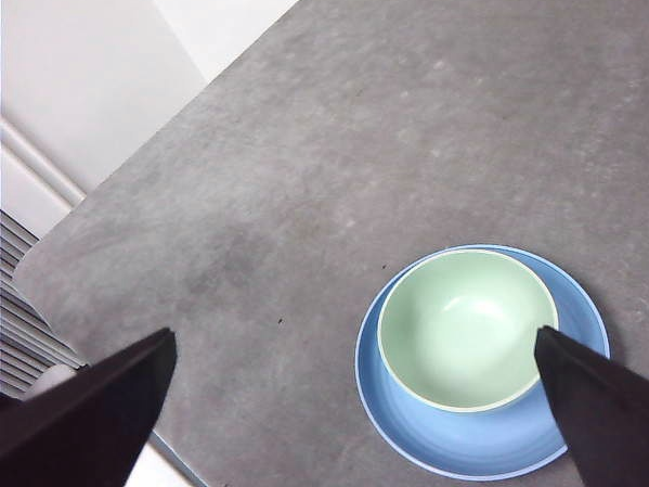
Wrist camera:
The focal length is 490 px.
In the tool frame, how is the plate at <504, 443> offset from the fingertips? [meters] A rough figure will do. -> 0.11 to the right; 0.21 down; 0.18 forward
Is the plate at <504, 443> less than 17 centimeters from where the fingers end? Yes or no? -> No.
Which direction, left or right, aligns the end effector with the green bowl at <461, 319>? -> right
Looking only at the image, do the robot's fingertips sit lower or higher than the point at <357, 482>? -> Higher.
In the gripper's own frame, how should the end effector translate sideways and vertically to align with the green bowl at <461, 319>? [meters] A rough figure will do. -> 0.09 to the right; 0.16 down
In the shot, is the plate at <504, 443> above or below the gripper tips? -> Below.
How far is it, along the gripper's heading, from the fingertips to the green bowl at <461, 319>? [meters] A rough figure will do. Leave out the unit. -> 0.27
